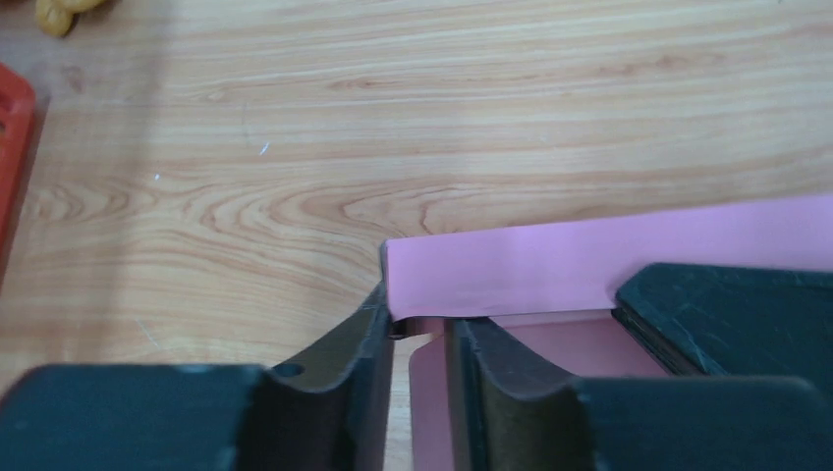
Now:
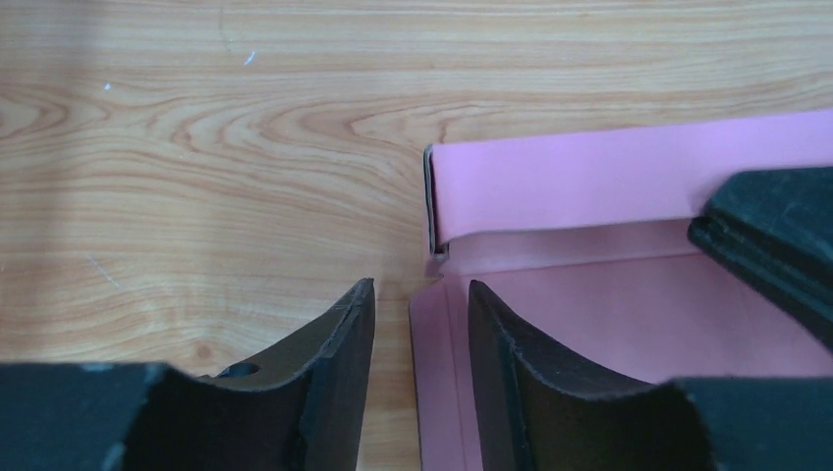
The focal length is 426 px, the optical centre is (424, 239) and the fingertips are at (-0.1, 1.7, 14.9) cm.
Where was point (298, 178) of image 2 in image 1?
[297, 256]
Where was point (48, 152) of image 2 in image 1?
[113, 232]
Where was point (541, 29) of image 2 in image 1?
[522, 111]
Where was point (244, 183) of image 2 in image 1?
[254, 260]
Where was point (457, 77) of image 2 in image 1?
[439, 161]
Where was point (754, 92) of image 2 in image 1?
[745, 168]
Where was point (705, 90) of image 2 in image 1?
[689, 168]
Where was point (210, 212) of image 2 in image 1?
[227, 285]
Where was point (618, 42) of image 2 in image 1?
[599, 121]
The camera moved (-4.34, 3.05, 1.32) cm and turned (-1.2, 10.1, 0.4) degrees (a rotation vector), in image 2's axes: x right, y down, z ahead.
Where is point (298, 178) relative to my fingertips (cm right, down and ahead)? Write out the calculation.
Match in image 1: (297, 256)
Lens distortion: small
With the camera's turn undone = (297, 256) rotated by (1.2, -10.1, -0.4) degrees = (210, 249)
Disparity in x = 210 - 298 = -88 px
Pixels from centre = 210 - 424 = -214 px
Depth = (focal length * move right - pixels from centre * move ahead) / disparity = (426 * (-4.34) - (-214) * 1.32) / (-88) = (-1848.84 - (-282.48)) / (-88) = -1566.36 / (-88) = 17.8 cm
Right of the camera = (x - centre x) * depth / focal length = (298 - 424) * 17.8 / 426 = -5.3 cm
Down from the camera = (y - centre y) * depth / focal length = (178 - 239) * 17.8 / 426 = -2.5 cm
From the fingertips = (right, down, depth) - fingertips = (-5.3, -2.5, 17.8) - (-0.1, 1.7, 14.9) = (-5.2, -4.2, 2.9) cm
Would closing now pinch that exact spot? no
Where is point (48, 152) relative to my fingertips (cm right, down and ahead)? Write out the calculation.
Match in image 1: (113, 232)
Lens distortion: small
With the camera's turn undone = (113, 232) rotated by (1.2, -10.1, -0.4) degrees = (-21, 224)
Disparity in y = 224 - 152 = 72 px
Pixels from centre = 224 - 239 = -15 px
Depth = (focal length * move down - pixels from centre * move ahead) / disparity = (426 * 3.05 - (-15) * 1.32) / 72 = (1299.3 - (-19.8)) / 72 = 1319.1 / 72 = 18.3 cm
Right of the camera ~ -16.4 cm
Down from the camera ~ -3.8 cm
From the fingertips = (right, down, depth) - fingertips = (-16.4, -3.8, 18.3) - (-0.1, 1.7, 14.9) = (-16.3, -5.5, 3.4) cm
Would closing now pinch that exact spot? no
